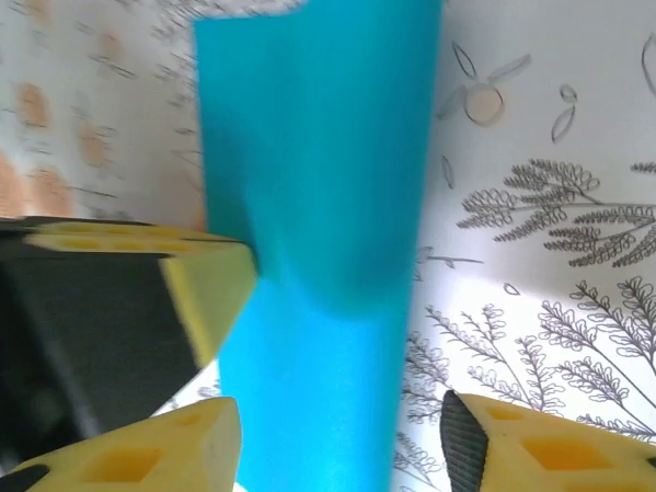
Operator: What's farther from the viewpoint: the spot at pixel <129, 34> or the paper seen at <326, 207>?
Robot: spot at pixel <129, 34>
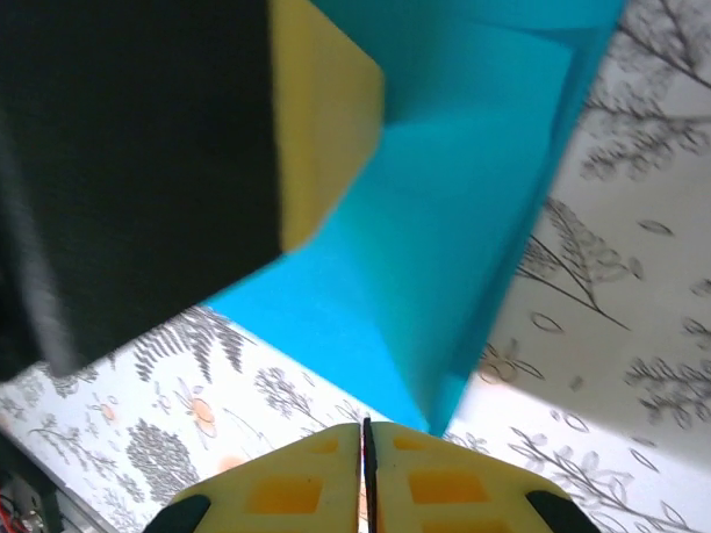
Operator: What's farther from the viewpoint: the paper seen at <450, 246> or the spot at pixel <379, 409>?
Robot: spot at pixel <379, 409>
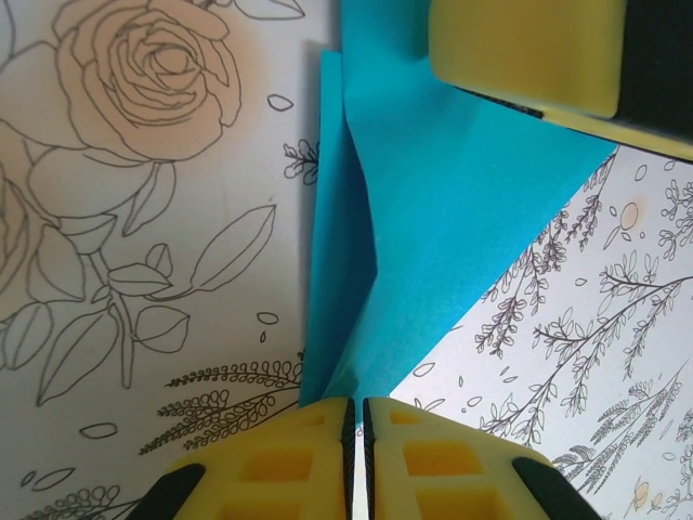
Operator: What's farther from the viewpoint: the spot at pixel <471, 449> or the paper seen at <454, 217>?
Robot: paper seen at <454, 217>
